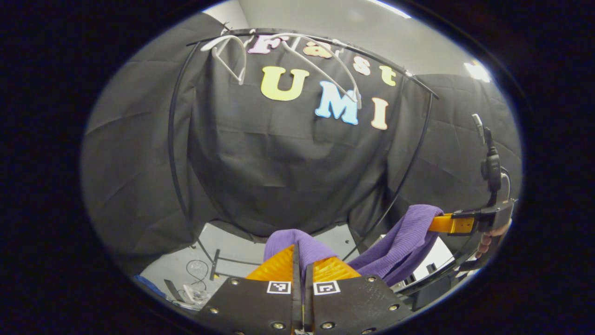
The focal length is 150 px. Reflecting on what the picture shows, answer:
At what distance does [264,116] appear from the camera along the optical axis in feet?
2.789

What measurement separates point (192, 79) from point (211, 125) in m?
0.455

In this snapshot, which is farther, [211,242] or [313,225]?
[313,225]

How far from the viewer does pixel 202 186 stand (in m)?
0.907

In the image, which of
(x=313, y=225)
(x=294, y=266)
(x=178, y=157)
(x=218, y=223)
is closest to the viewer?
(x=294, y=266)

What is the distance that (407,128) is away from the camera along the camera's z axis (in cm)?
93.6

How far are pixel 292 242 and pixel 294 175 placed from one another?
825mm

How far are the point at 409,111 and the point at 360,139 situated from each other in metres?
0.582

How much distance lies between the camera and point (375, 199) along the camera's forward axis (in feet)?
4.070

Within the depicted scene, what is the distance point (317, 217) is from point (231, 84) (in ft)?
4.250

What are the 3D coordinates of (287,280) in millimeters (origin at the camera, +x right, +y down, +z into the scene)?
(-6, 78, 67)

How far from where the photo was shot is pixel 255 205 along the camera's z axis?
97.2cm

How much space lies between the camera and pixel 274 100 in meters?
0.849

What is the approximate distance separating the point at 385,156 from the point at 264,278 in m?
1.318

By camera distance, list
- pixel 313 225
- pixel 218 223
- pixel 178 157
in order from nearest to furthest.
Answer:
pixel 178 157 < pixel 218 223 < pixel 313 225

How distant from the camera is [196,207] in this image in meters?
0.848

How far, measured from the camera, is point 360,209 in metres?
1.305

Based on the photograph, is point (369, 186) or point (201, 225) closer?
point (201, 225)

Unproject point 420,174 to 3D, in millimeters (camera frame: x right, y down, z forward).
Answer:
(876, 40, 784)

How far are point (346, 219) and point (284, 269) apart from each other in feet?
4.732

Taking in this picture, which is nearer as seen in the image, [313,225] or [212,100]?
[212,100]

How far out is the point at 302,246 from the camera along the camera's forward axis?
0.117m

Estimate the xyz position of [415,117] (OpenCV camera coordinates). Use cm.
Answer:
(96.5, -47.7, 85.1)
